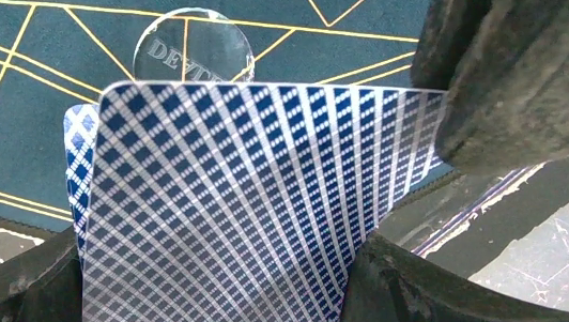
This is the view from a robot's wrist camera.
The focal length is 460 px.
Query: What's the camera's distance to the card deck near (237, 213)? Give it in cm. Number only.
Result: 9.7
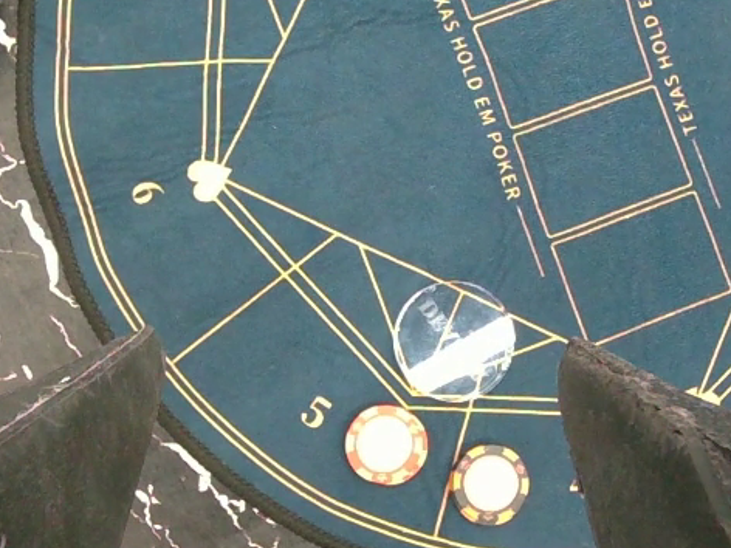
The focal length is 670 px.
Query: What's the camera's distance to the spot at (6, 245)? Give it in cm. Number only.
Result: 35.3
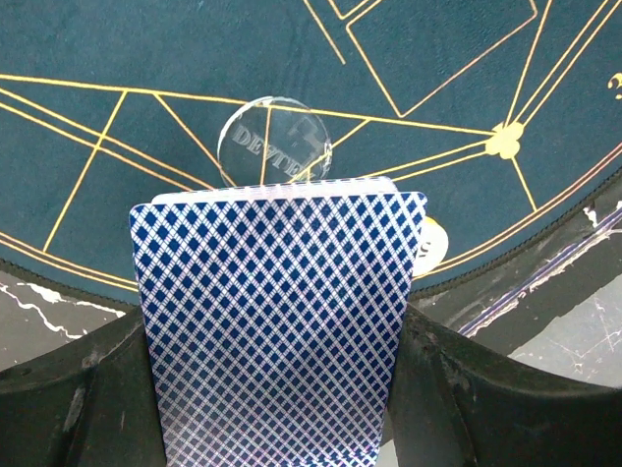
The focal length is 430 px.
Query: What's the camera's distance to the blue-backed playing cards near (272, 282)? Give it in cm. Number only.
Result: 9.8
